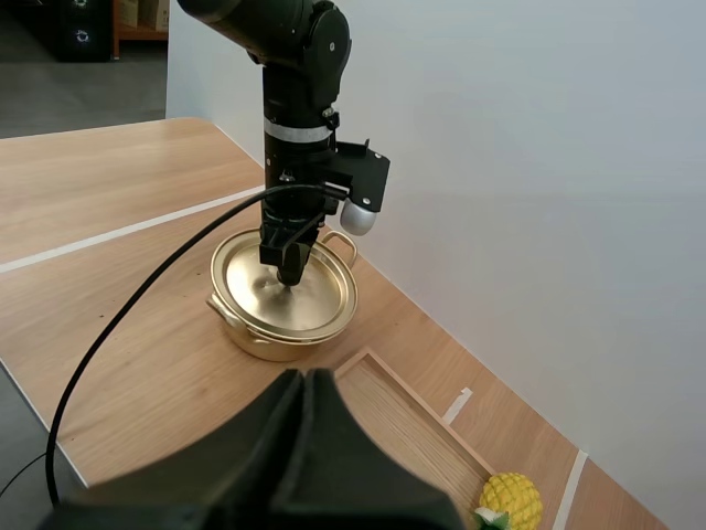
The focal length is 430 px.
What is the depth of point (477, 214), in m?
0.54
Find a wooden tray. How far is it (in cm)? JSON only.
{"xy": [403, 414], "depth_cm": 49.5}
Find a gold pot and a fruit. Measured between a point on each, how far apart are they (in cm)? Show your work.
Gold pot: pixel (266, 343), depth ≈ 44.7 cm
Fruit: pixel (507, 502), depth ≈ 40.4 cm
Gap in the image plane ≈ 27.9 cm
Depth gap = 44.7 - 40.4 = 4.3 cm
Distance = sqrt(gap in the image plane^2 + depth gap^2) = sqrt(27.9^2 + 4.3^2) = 28.2 cm
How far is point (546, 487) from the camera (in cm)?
50.5
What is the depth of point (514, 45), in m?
0.44
